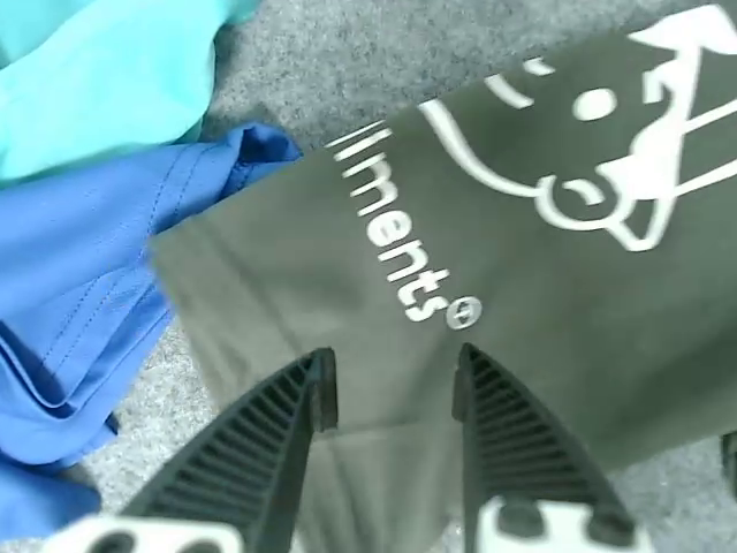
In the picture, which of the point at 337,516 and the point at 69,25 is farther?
the point at 337,516

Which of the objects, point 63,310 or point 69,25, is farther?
point 63,310

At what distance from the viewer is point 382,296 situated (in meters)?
0.19

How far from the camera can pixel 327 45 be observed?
0.599 ft

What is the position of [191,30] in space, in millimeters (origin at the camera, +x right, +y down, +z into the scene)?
(-48, -68, 143)

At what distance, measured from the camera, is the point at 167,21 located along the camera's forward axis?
141 mm

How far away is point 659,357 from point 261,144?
16.3 cm

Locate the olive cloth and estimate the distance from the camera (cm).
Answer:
[553, 310], 18.8 cm

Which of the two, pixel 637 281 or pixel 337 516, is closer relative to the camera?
pixel 637 281

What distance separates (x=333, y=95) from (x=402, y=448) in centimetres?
13.5

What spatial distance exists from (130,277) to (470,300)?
0.12 m

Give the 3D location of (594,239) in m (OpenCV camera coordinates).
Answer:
(0.081, -0.014, 0.185)

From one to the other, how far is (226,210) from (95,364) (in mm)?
84

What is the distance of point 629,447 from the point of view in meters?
0.20

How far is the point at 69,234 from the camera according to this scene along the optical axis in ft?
0.57

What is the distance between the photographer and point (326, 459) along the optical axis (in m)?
0.21

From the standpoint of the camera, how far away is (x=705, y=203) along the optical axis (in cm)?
17.9

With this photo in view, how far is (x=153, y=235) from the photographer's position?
0.598 feet
